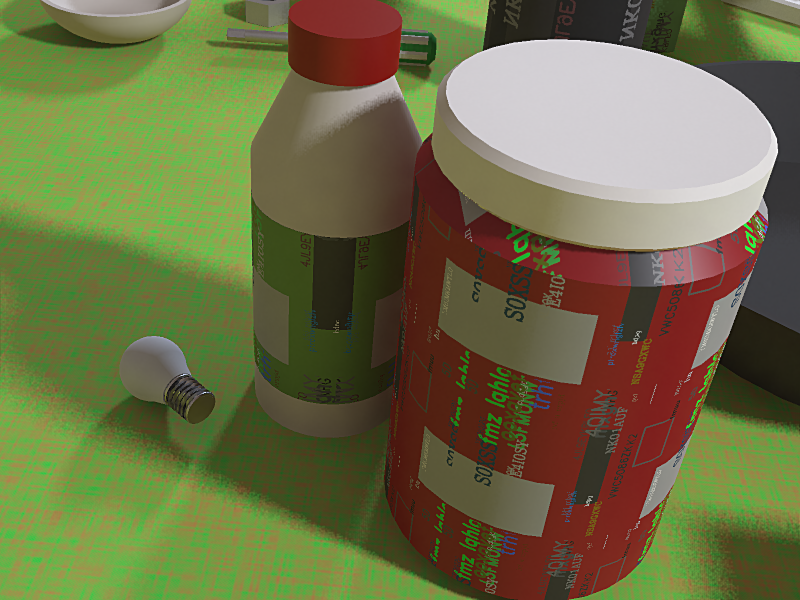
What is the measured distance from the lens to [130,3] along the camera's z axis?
575 millimetres

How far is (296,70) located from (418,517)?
125mm

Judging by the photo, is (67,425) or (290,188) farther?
(67,425)

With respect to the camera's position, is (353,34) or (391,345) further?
(391,345)

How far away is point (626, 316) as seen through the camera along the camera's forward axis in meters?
0.20

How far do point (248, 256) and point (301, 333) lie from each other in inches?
4.31

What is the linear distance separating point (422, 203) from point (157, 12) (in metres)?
0.35

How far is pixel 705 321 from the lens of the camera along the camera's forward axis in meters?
0.21

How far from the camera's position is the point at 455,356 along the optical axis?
0.23m

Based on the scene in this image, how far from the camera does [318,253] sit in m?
0.27

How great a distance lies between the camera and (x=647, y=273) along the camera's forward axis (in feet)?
0.66

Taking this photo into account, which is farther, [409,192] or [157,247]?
[157,247]

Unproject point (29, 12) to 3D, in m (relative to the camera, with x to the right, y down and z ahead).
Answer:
(-0.216, -0.167, 0.567)

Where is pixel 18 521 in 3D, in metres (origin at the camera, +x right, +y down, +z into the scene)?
(-0.110, 0.064, 0.281)

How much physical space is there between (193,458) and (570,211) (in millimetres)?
162

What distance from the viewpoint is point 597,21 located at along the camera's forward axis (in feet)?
1.54

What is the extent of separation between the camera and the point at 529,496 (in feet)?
0.79

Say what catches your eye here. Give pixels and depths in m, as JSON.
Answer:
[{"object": "bowl", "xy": [116, 24], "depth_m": 0.513}, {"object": "bulb", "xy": [164, 378], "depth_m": 0.309}]
